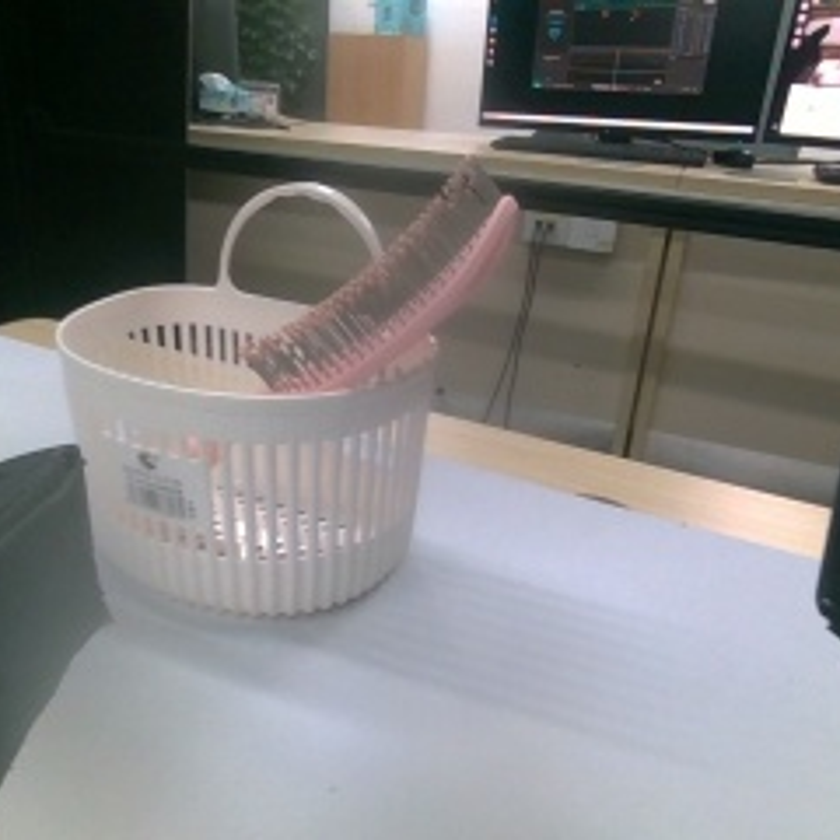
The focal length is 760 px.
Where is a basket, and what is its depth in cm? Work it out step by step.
Pixel: (250, 488)
Endpoints: (78, 438), (433, 373)
Apparent span = √((433 − 78)² + (438 − 373)²) = 361 px
Real span ≈ 14.0 cm
Depth = focal length × real span / apparent span = 760 × 14.0 / 361 = 29.5 cm
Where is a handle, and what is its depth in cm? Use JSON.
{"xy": [292, 190], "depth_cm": 33.5}
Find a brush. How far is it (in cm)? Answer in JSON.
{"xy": [323, 355], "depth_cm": 27.3}
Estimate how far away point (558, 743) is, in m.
0.25
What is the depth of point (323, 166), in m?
1.21
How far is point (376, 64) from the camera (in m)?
2.65
